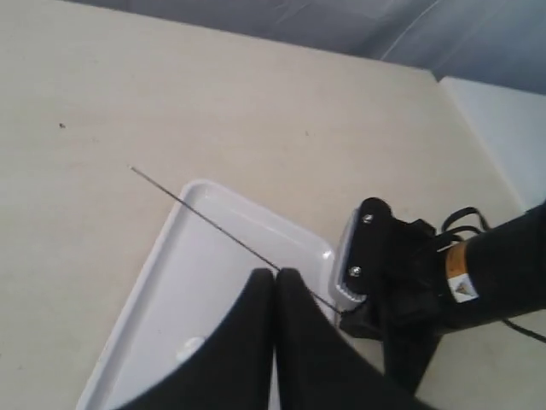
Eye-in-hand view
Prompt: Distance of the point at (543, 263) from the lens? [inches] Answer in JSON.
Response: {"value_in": 9.0}

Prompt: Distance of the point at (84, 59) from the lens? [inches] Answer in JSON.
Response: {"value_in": 18.5}

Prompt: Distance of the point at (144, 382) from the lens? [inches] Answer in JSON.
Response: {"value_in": 12.7}

